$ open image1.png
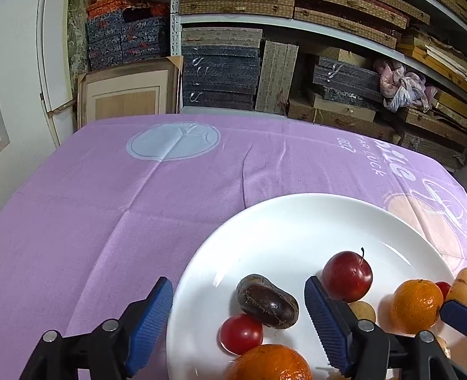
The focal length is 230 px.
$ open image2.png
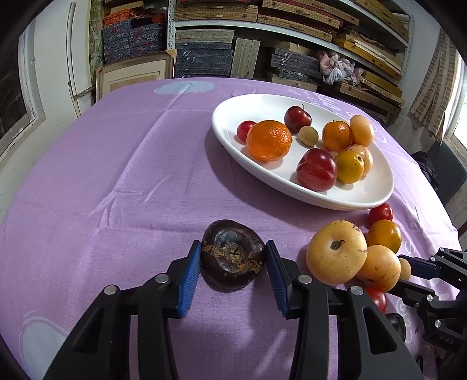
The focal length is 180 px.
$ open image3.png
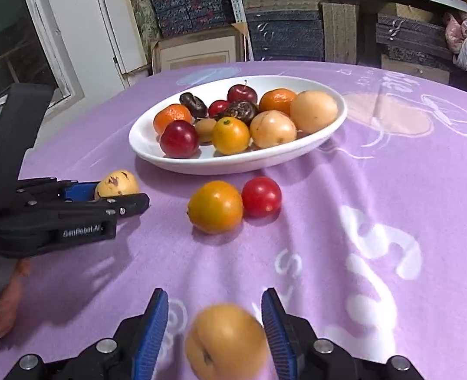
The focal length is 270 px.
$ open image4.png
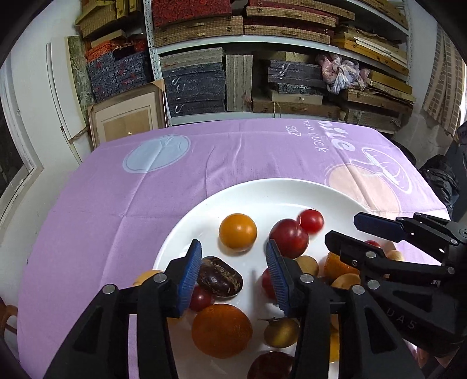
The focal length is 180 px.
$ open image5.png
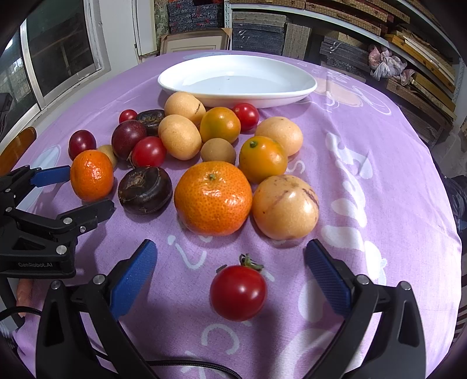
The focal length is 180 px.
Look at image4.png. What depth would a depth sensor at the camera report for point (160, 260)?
152mm
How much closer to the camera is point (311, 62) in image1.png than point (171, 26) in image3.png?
483mm
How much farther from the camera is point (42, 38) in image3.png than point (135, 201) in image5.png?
907mm
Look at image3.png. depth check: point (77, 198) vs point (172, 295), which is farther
Point (77, 198)
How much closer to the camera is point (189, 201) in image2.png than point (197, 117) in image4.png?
953mm
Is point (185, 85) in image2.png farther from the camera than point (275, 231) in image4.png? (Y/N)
Y
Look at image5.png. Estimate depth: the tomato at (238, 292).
75mm
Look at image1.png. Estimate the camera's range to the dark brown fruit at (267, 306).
114mm
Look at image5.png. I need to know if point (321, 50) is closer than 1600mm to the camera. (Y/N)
Y
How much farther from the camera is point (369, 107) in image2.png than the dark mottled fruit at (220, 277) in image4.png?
874mm
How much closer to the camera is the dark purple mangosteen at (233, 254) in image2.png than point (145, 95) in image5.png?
162mm
